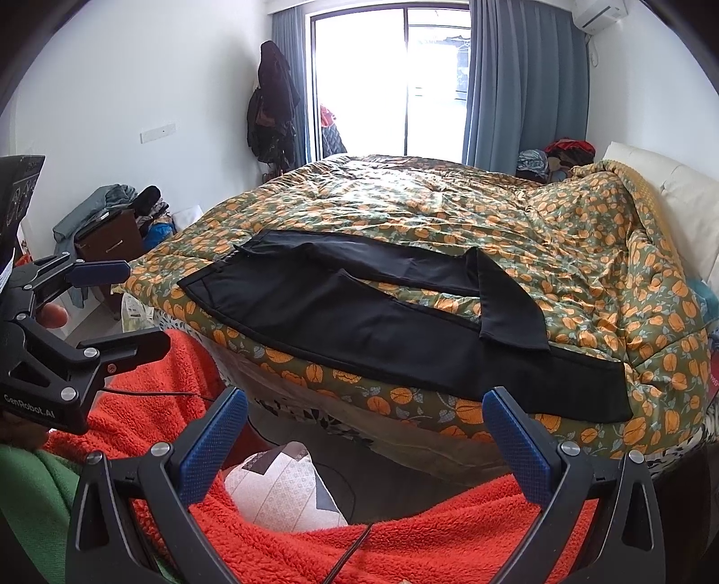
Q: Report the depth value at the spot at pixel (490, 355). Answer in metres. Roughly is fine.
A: It's roughly 0.40 metres from the lens.
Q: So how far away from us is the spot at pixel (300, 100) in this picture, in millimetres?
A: The depth is 2297 millimetres.
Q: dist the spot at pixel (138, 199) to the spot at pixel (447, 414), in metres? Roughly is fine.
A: Best guess: 2.04 metres.
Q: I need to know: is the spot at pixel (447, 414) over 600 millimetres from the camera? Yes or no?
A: no
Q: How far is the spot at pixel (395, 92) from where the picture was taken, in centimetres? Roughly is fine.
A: It's 239 centimetres away.
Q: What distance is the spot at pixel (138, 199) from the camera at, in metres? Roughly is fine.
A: Looks like 1.27 metres.
